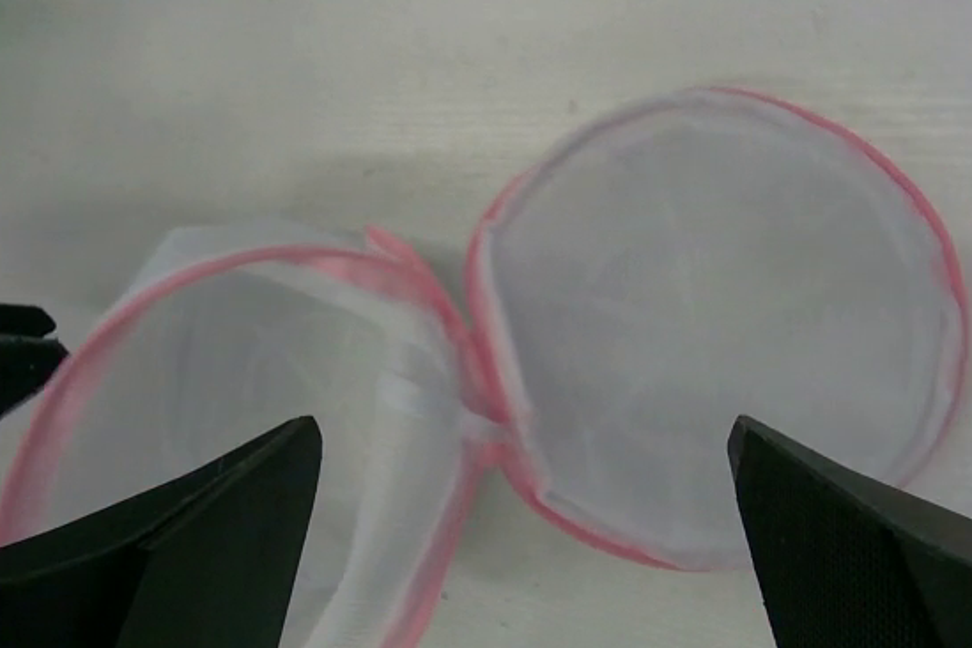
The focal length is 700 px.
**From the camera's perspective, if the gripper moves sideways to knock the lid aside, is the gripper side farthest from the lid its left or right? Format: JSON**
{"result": "left"}

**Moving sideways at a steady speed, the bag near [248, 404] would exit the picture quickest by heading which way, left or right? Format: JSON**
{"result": "left"}

